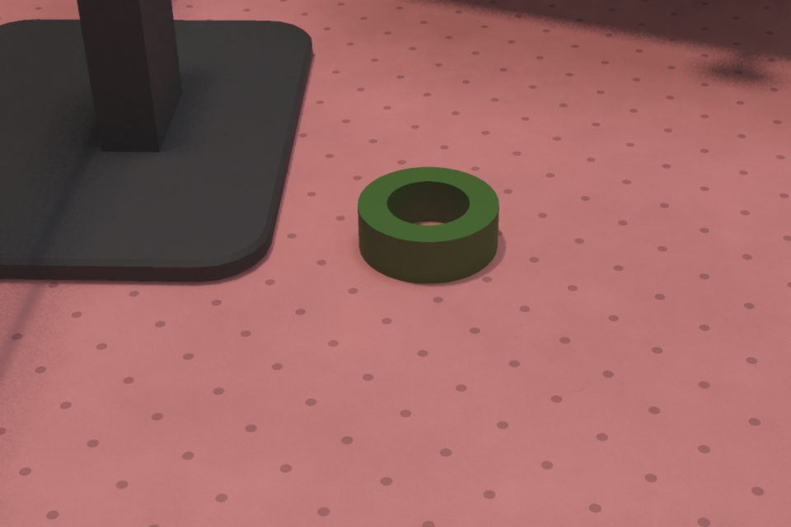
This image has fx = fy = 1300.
Operator: Estimate the distance between the camera and the surface at (182,58). Use cm. Digits only.
Robot: 62.9
Operator: Along the viewing direction, how far away is the surface at (435,480)? Use cm. Digits only.
Robot: 40.4
Operator: From the camera, how far is the surface at (474,268)? Use cm. Digits only.
Robot: 49.3
Operator: Is it the case that the surface at (261,183) is closer to the camera than the surface at (315,90)?
Robot: Yep
Operator: Tell me how far into the scene the surface at (213,509) sits, measured from the camera. Use cm. Digits only.
Robot: 39.5
